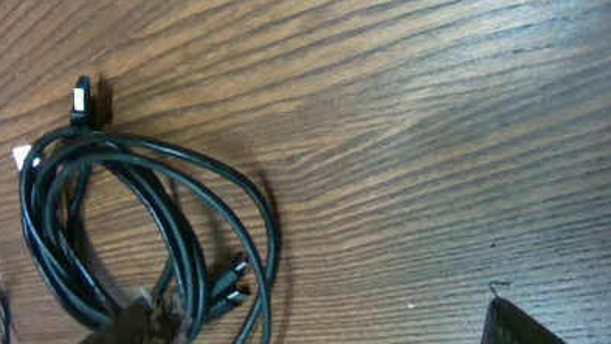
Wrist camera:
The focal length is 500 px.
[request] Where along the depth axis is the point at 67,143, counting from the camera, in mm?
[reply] 252 millimeters.
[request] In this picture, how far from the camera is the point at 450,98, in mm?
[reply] 166 millimeters.
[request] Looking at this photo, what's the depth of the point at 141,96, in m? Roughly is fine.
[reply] 0.24 meters.
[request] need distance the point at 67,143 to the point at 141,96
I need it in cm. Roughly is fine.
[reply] 5 centimeters.
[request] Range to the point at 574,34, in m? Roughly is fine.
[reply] 0.14 meters.
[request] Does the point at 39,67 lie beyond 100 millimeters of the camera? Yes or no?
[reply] Yes.
